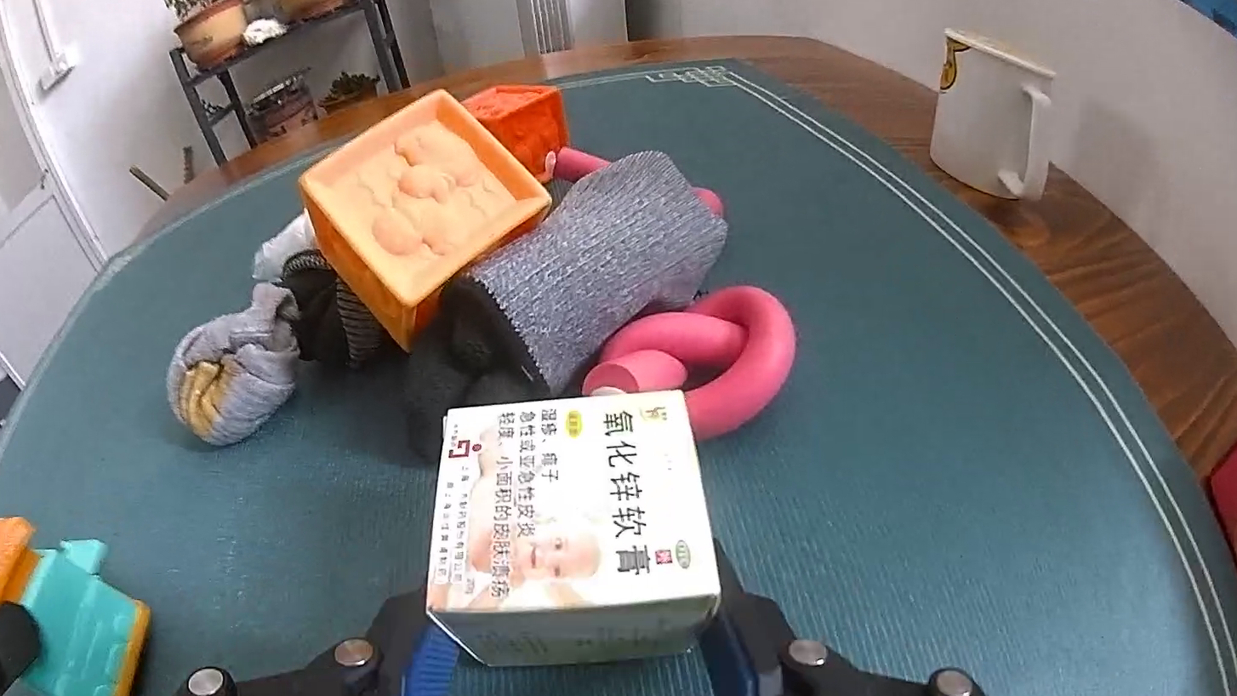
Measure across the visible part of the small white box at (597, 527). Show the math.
True size ~ 5.0 cm
Endpoints: (430, 543), (708, 517)
Size in pixels = sqrt((708 - 430)**2 + (543 - 517)**2) = 279 px
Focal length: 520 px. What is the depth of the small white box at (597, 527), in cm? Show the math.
Distance from the camera = focal length * true size / size in pixels = 520 * 5.0 / 279 = 9.3 cm
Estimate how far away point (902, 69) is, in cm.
43.6
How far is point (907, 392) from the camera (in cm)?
15.3
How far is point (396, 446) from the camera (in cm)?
16.9
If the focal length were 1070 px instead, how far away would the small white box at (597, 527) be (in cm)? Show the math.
Distance from the camera = focal length * true size / size in pixels = 1070 * 5.0 / 279 = 19.2 cm
